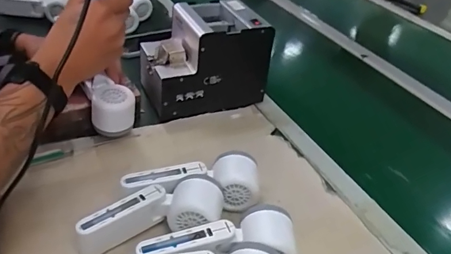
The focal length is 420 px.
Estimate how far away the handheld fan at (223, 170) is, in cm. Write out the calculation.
Edges: (126, 193), (257, 164)
Physical size ≈ 16.3 cm
Size in the image = √((257 - 126)² + (193 - 164)²) = 134 px
Depth = focal length · physical size / size in the image = 420 · 16.3 / 134 = 51.1 cm
